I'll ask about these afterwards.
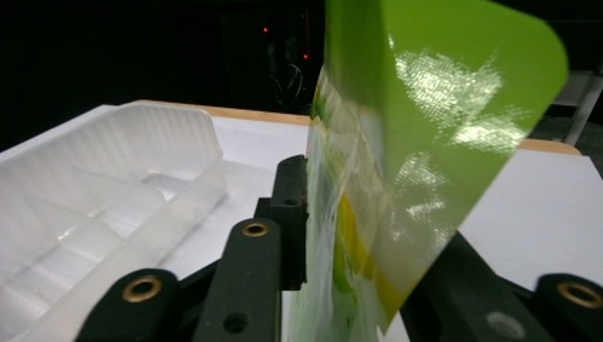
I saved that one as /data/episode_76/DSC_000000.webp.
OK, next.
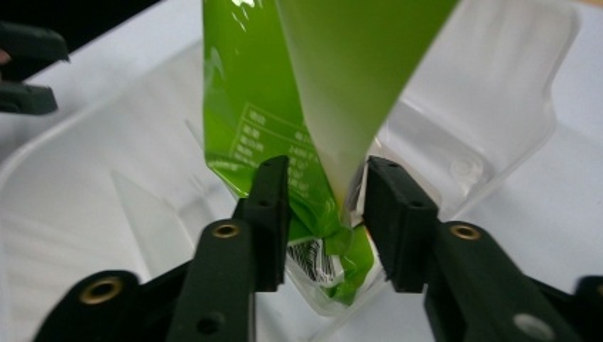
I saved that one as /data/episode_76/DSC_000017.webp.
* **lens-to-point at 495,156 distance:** 7.6 inches
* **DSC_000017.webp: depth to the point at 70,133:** 5.9 inches
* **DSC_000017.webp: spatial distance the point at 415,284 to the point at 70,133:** 6.5 inches
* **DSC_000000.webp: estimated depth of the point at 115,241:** 9.5 inches
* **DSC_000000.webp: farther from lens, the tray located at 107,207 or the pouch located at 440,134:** the tray
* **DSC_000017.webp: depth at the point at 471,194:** 7.2 inches
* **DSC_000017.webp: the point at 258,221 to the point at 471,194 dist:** 6.2 inches
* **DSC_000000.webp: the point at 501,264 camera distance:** 9.7 inches
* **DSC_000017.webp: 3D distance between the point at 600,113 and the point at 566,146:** 1.4 inches
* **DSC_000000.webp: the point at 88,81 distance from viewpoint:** 46.6 inches
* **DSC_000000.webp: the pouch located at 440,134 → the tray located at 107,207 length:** 14.6 inches
